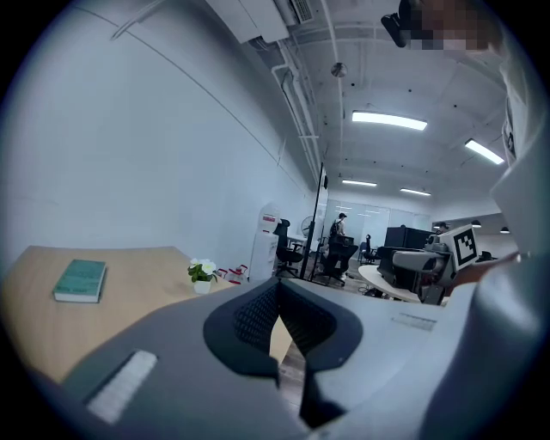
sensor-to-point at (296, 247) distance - 279cm
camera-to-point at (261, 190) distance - 193cm
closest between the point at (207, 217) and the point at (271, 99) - The point at (207, 217)
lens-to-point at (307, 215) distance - 526cm
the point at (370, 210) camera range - 432cm
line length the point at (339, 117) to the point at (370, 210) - 357cm
